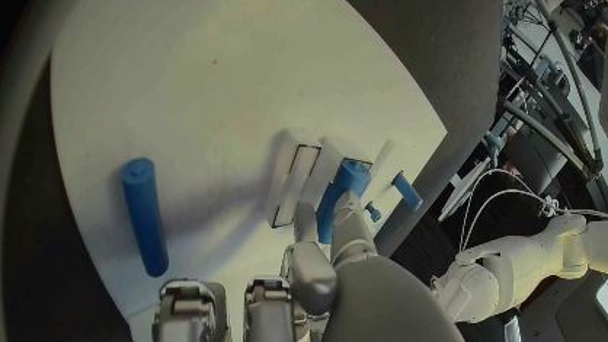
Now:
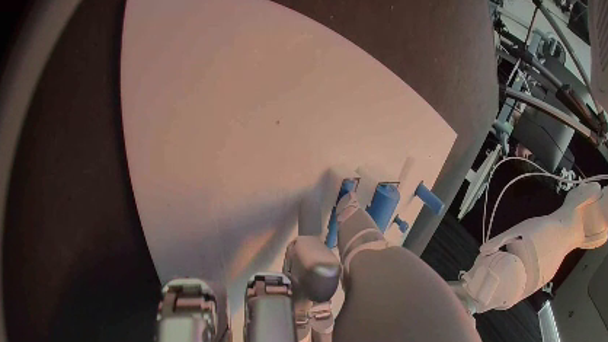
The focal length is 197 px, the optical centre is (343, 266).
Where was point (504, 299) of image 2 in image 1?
[473, 313]
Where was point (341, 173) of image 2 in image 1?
[297, 138]
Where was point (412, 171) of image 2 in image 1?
[391, 156]
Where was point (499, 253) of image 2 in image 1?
[475, 267]
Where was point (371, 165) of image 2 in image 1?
[342, 138]
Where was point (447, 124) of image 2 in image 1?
[438, 117]
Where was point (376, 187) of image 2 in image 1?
[341, 161]
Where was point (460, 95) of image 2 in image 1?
[456, 90]
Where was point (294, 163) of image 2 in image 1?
[239, 117]
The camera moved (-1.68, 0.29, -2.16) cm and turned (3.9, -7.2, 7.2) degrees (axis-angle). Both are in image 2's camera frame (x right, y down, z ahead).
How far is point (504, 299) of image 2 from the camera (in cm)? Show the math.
Same point in image 1: (473, 313)
Lens distortion: too large to triangulate
Depth by eye: about 29.2 cm
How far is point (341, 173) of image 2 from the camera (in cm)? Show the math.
Same point in image 1: (297, 138)
Lens distortion: too large to triangulate
Depth by eye: about 12.8 cm
